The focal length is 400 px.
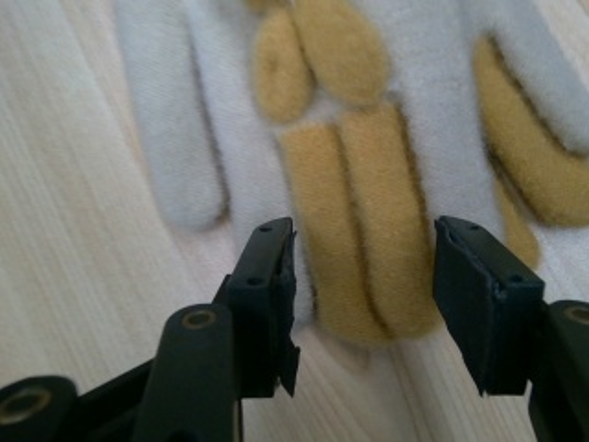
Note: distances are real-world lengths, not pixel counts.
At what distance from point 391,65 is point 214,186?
0.205 feet

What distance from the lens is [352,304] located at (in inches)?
3.97

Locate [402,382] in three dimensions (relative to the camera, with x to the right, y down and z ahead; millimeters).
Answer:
(34, 51, 123)

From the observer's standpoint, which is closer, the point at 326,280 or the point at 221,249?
the point at 326,280

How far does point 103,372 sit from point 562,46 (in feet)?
0.60

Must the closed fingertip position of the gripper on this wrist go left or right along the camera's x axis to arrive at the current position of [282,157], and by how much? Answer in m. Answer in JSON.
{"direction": "left", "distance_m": 0.022}

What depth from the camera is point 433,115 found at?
94mm

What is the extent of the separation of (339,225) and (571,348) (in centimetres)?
5.7

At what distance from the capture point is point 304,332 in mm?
128

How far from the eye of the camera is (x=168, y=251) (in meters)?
0.14

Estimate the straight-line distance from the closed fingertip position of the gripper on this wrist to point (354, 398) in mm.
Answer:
50

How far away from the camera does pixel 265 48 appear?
10.6 centimetres

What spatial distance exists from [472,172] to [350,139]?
0.102ft

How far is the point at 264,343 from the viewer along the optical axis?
0.233 ft

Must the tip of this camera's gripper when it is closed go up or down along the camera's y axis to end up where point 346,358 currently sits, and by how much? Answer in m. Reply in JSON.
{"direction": "down", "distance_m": 0.035}

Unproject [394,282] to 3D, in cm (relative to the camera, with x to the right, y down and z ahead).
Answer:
(2.5, 1.5, 9.7)

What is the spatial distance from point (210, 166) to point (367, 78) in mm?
57

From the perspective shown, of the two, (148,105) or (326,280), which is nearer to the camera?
(326,280)

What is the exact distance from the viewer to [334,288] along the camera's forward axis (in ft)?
0.33

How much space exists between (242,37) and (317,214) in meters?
0.05

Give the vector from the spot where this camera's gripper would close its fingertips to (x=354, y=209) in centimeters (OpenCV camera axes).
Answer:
(-0.4, -1.2, -0.9)

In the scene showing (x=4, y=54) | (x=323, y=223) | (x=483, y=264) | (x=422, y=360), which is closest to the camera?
(x=483, y=264)

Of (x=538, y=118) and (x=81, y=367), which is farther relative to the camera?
(x=81, y=367)

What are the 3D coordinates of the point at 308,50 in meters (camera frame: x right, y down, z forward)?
(0.004, -0.043, 0.100)

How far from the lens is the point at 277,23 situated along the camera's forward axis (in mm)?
104

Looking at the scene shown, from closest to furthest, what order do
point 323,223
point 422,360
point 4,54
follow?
point 323,223 < point 422,360 < point 4,54

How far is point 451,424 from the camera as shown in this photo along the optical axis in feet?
0.40
